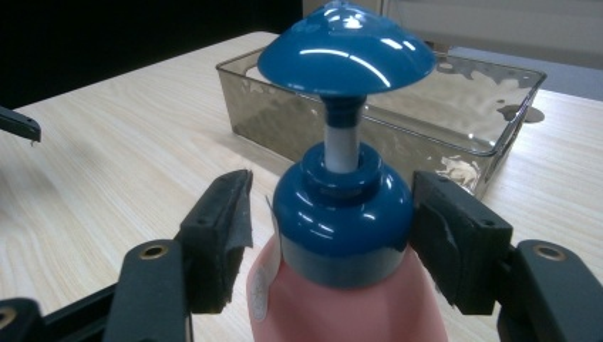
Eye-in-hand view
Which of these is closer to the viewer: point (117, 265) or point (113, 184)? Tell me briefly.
Point (117, 265), by the look of it.
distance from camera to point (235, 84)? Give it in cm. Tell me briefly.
Depth: 29.8cm.
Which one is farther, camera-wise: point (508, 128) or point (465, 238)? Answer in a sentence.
My answer is point (508, 128).
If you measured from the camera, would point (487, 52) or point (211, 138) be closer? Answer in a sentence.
Point (211, 138) is the nearer one.
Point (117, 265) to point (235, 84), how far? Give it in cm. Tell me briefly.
~18.4cm
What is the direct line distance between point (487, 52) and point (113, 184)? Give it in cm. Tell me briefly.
Straight line: 157.4cm.
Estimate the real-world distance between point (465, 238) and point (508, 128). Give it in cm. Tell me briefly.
approx 16.8cm
